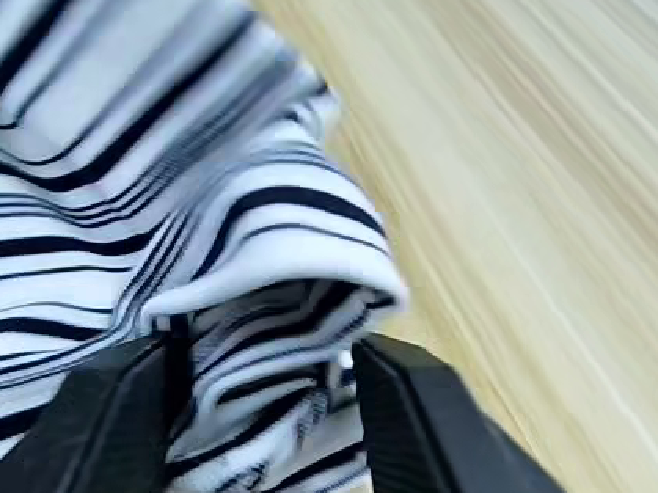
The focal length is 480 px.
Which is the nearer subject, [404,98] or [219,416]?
[219,416]

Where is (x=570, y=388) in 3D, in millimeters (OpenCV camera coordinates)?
(75, 45, 153)

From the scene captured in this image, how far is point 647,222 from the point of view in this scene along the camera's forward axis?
0.826ft

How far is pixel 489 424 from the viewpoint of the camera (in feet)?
0.212

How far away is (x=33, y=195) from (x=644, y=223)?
261 mm

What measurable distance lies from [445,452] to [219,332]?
4.9cm

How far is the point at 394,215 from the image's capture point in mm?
177

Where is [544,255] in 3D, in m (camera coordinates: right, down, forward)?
(0.082, 0.004, 0.197)

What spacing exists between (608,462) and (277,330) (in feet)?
0.368

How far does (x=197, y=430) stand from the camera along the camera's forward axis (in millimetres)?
87

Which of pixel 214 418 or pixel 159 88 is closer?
pixel 214 418

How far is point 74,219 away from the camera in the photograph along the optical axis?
12.1 cm

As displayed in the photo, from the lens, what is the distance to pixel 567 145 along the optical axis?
0.901 ft

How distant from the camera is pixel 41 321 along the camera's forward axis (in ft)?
0.316

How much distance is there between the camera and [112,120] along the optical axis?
12.6 centimetres

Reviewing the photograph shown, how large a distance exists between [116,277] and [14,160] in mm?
46

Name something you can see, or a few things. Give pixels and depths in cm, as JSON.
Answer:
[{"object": "T-shirt", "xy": [259, 327], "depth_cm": 9.0}]

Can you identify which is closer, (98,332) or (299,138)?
(98,332)
